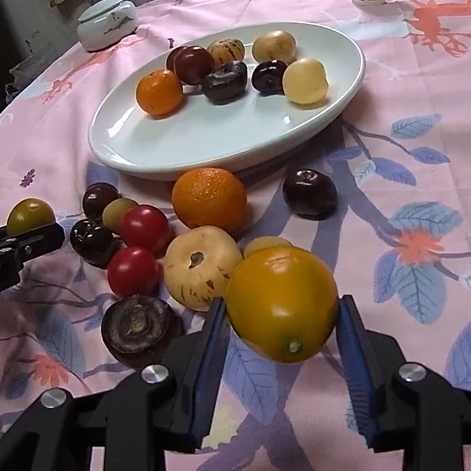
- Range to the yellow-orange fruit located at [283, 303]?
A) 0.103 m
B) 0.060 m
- A
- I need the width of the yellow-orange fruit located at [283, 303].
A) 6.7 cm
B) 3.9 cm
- B
